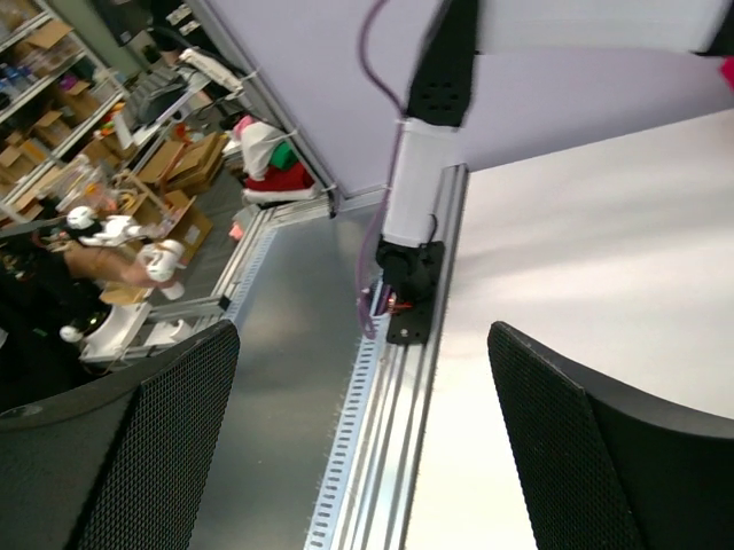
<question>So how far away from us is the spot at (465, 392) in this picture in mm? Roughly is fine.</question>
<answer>From the look of it, the spot at (465, 392) is 580 mm from the camera.</answer>
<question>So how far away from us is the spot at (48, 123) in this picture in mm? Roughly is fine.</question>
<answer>From the look of it, the spot at (48, 123) is 3103 mm from the camera.</answer>
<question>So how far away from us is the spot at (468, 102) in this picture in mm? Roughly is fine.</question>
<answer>From the look of it, the spot at (468, 102) is 414 mm from the camera.</answer>
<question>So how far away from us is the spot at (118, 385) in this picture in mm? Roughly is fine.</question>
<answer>From the look of it, the spot at (118, 385) is 90 mm from the camera.</answer>
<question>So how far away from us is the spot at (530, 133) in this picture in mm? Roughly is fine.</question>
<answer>From the look of it, the spot at (530, 133) is 803 mm from the camera.</answer>
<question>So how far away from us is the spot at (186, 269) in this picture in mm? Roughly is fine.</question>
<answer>From the look of it, the spot at (186, 269) is 2807 mm from the camera.</answer>
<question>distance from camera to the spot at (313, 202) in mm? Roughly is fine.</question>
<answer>From the lens, the spot at (313, 202) is about 1072 mm away.</answer>
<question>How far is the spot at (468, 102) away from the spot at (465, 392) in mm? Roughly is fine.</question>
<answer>As the crow flies, the spot at (468, 102) to the spot at (465, 392) is 355 mm.</answer>
